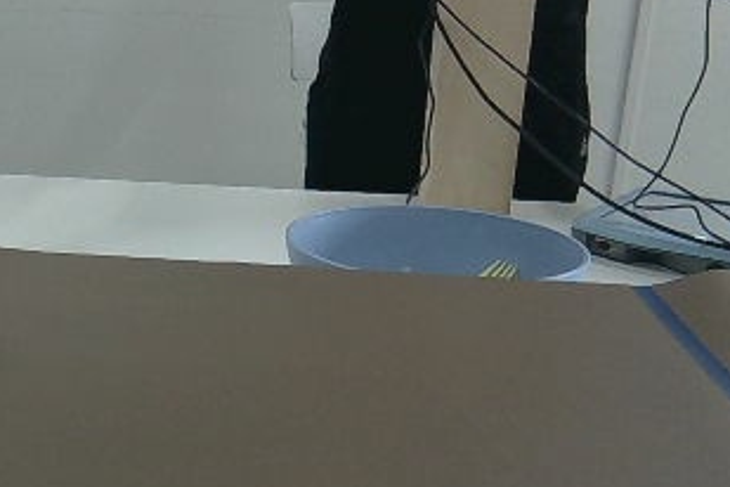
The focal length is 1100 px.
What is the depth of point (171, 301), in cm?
57.3
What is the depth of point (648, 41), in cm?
237.7
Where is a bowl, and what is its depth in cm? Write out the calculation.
Position in the image: (393, 237)
Opposite edges: (286, 232), (584, 248)
Size in the image = √((584 − 286)² + (248 − 232)²) = 298 px
True size ≈ 19.7 cm
Distance from the camera = focal length × true size ÷ size in the image = 1100 × 19.7 ÷ 298 = 72.7 cm
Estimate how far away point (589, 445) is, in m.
0.423
